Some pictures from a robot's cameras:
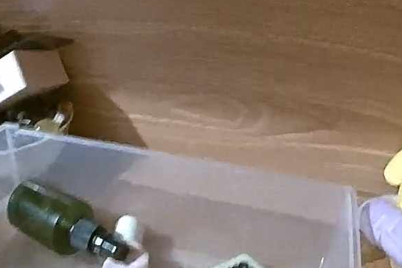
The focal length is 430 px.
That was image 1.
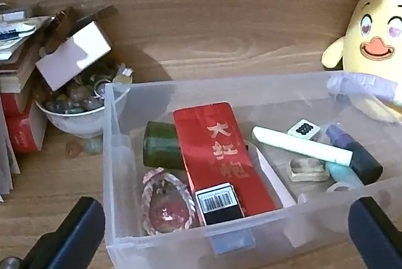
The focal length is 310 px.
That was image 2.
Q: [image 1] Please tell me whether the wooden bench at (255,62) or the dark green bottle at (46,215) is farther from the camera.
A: The wooden bench lies farther out.
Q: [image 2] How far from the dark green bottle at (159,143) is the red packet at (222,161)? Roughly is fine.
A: 2 inches or so.
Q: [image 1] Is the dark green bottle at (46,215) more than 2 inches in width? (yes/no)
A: no
